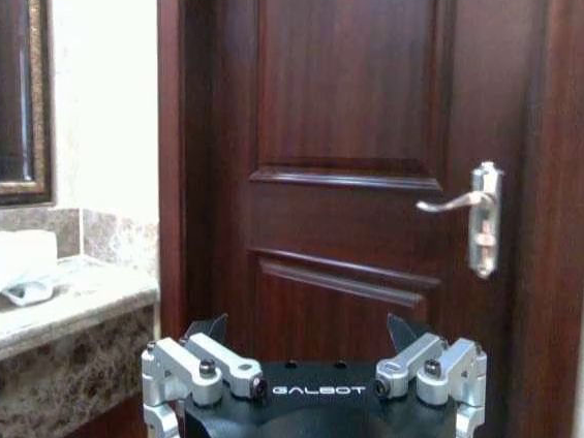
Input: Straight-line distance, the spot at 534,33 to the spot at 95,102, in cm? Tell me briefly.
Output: I get 106.5 centimetres.
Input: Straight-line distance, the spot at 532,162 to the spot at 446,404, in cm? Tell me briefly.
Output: I get 47.3 centimetres.
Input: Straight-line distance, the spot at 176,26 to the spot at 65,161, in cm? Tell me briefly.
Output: I get 51.4 centimetres.
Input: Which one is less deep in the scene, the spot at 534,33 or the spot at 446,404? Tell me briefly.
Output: Closer: the spot at 446,404
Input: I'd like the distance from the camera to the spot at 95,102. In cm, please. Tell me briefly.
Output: The depth is 98.6 centimetres.
